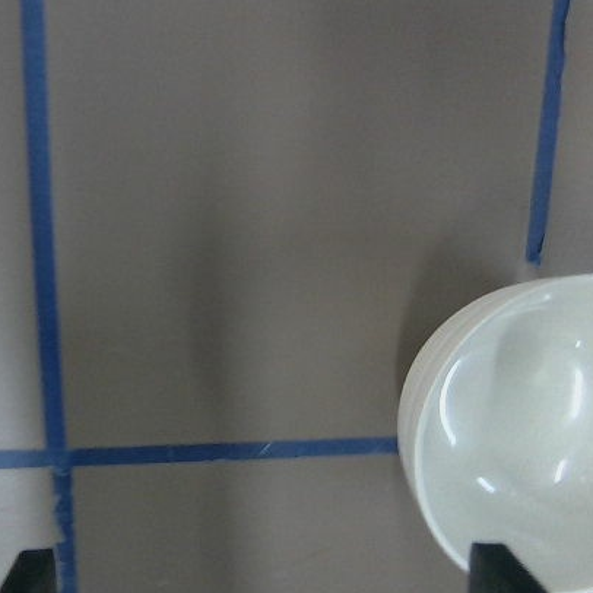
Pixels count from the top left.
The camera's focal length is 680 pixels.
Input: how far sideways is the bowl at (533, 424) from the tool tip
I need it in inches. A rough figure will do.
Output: 7 right
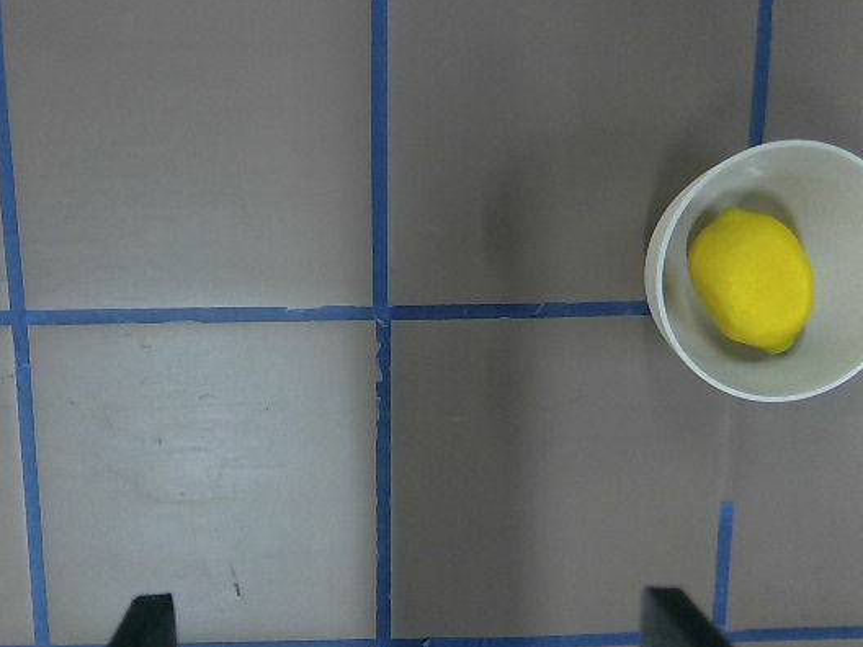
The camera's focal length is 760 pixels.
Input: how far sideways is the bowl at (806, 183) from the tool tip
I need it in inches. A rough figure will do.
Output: 11 right
